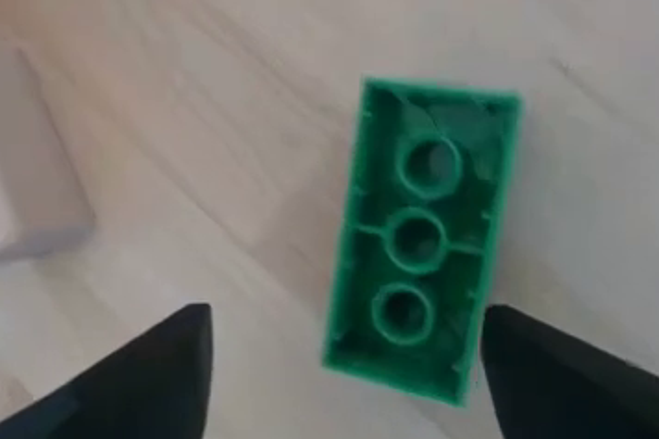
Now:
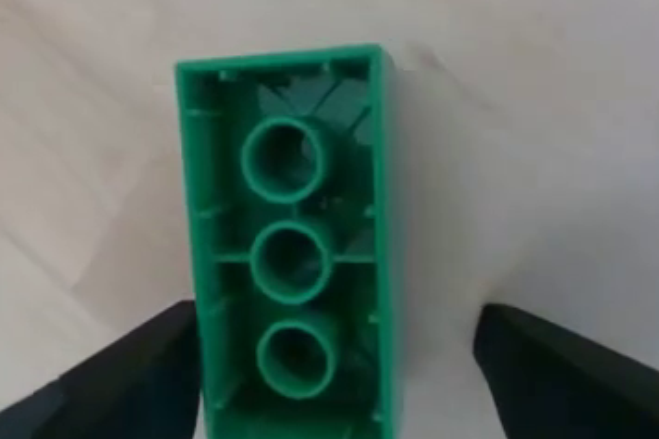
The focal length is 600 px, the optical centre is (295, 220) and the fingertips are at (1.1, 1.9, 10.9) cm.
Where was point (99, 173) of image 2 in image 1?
[280, 154]
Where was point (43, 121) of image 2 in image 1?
[239, 112]
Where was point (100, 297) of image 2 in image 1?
[273, 257]
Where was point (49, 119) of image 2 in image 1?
[243, 111]
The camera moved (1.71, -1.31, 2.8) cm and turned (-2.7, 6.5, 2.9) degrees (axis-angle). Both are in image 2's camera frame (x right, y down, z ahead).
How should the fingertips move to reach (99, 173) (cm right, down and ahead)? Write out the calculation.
Match in image 1: (280, 154)
Lens distortion: small
Without the rotation = (280, 154) rotated by (2.7, -6.5, -2.9) degrees = (207, 127)
Disparity in x = 207 - 99 = 108 px
Pixels from centre = 207 - 295 = -88 px
Depth = (focal length * move right - pixels from centre * move ahead) / disparity = (600 * 1.71 - (-88) * 2.8) / 108 = (1026 - (-246.4)) / 108 = 1272.4 / 108 = 11.8 cm
Right of the camera = (x - centre x) * depth / focal length = (99 - 295) * 11.8 / 600 = -3.9 cm
Down from the camera = (y - centre y) * depth / focal length = (173 - 220) * 11.8 / 600 = -0.9 cm
From the fingertips = (right, down, depth) - fingertips = (-3.9, -0.9, 11.8) - (1.1, 1.9, 10.9) = (-5.0, -2.8, 0.9) cm
Between the fingers? no
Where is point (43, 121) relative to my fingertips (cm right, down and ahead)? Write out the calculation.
Match in image 1: (239, 112)
Lens distortion: small
Without the rotation = (239, 112) rotated by (2.7, -6.5, -2.9) degrees = (162, 85)
Disparity in x = 162 - 43 = 119 px
Pixels from centre = 162 - 295 = -133 px
Depth = (focal length * move right - pixels from centre * move ahead) / disparity = (600 * 1.71 - (-133) * 2.8) / 119 = (1026 - (-372.4)) / 119 = 1398.4 / 119 = 11.8 cm
Right of the camera = (x - centre x) * depth / focal length = (43 - 295) * 11.8 / 600 = -5.0 cm
Down from the camera = (y - centre y) * depth / focal length = (121 - 220) * 11.8 / 600 = -1.9 cm
From the fingertips = (right, down, depth) - fingertips = (-5.0, -1.9, 11.8) - (1.1, 1.9, 10.9) = (-6.1, -3.8, 0.9) cm
Between the fingers? no
